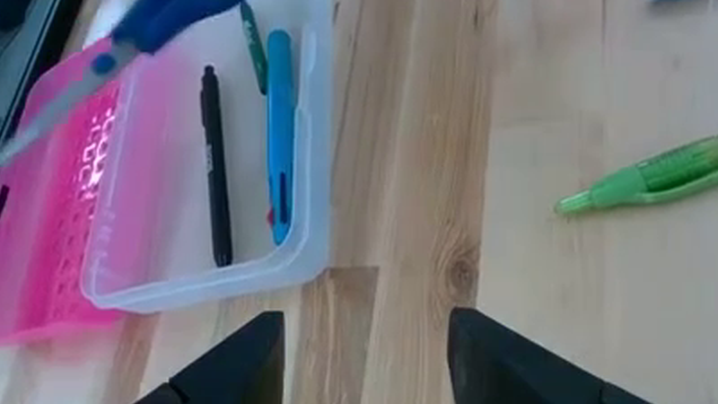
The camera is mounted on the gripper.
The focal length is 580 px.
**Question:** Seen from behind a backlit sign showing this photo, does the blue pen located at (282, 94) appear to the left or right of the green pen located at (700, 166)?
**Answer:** Right

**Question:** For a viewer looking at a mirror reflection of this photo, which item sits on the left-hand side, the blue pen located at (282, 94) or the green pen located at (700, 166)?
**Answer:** The green pen

